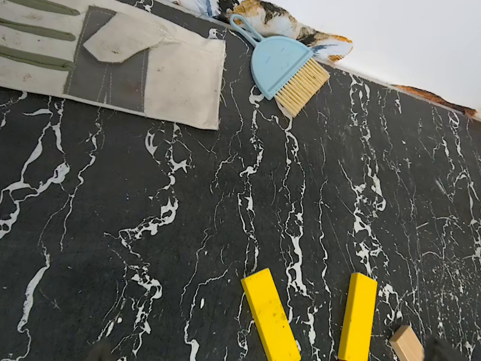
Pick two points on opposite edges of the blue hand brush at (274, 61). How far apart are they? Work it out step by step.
Physical size ≈ 15.2 cm
Opposite edges: (229, 20), (312, 95)
Size in the image = √((312 − 229)² + (95 − 20)²) = 112 px
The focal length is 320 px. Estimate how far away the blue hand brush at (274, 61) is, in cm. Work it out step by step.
Depth = focal length × physical size ÷ size in the image = 320 × 15.2 ÷ 112 = 43.4 cm
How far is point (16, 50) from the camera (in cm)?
31.6
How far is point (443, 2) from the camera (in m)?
0.44
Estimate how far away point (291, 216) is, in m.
0.38
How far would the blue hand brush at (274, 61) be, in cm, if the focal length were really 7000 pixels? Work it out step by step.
Depth = focal length × physical size ÷ size in the image = 7000 × 15.2 ÷ 112 = 950.0 cm
